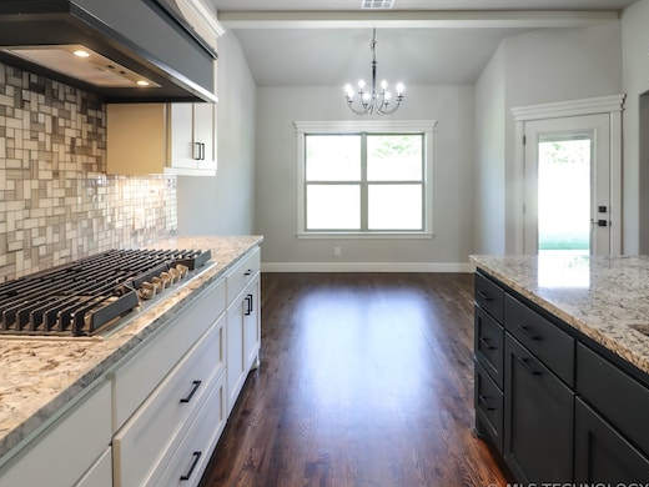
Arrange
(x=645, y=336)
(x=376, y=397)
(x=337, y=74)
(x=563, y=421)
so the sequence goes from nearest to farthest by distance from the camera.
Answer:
(x=645, y=336) < (x=563, y=421) < (x=376, y=397) < (x=337, y=74)

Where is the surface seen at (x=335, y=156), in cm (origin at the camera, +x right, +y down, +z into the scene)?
(17, -134, 688)

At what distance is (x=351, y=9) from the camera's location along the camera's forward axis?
4.43 metres

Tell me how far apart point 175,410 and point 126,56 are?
3.66ft

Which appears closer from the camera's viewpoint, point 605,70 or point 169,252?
point 169,252

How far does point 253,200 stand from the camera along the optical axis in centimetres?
669

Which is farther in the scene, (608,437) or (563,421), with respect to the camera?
(563,421)

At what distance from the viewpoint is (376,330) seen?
3988 millimetres

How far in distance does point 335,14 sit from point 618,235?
365 centimetres

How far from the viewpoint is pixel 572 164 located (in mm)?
4841

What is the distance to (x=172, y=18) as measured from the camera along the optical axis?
5.29ft

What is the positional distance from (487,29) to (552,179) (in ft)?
6.17

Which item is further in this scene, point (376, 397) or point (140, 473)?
point (376, 397)

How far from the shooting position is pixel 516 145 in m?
5.15

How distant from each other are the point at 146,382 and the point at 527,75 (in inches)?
206

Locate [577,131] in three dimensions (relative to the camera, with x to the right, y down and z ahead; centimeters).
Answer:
(272, -120, 478)

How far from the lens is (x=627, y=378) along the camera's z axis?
3.36 ft

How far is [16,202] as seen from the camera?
155cm

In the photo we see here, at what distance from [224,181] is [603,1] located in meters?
4.11

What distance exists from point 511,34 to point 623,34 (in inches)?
44.5

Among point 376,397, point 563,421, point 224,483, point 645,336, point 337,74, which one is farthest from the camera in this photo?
point 337,74

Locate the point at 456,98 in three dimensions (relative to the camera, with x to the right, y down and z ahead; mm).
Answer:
(1958, -2162, 6593)

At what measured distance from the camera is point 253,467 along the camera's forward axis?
6.56ft
